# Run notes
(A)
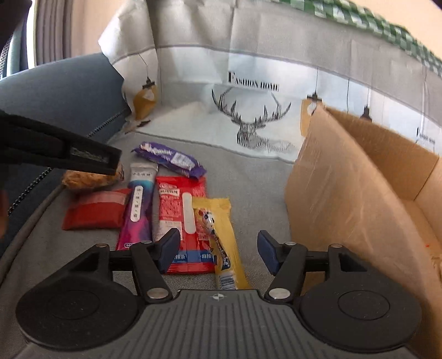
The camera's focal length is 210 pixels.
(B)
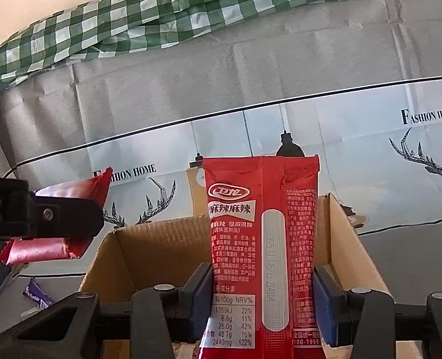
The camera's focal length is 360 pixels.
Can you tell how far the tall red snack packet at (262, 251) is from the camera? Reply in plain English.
Approximately 12.6 cm.

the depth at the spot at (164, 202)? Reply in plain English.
The depth is 71.1 cm.

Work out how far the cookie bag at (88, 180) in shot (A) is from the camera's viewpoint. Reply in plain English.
20.4 cm, roughly.

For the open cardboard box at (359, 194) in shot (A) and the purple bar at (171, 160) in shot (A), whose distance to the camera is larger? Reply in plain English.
The purple bar is the farther one.

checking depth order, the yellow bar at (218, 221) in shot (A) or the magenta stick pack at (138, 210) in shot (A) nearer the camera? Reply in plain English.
The yellow bar is the nearer one.

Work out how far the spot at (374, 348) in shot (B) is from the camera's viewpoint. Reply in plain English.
Estimated at 6.4 cm.

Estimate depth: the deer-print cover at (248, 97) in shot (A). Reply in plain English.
Depth: 45.8 cm.

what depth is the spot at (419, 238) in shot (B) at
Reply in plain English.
About 48.7 cm from the camera.

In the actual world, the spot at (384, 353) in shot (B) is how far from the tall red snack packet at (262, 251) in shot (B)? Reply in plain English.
My estimate is 6.8 cm.

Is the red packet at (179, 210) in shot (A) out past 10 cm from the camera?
yes

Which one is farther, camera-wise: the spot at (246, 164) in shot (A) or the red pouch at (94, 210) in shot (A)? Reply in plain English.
It would be the spot at (246, 164) in shot (A).

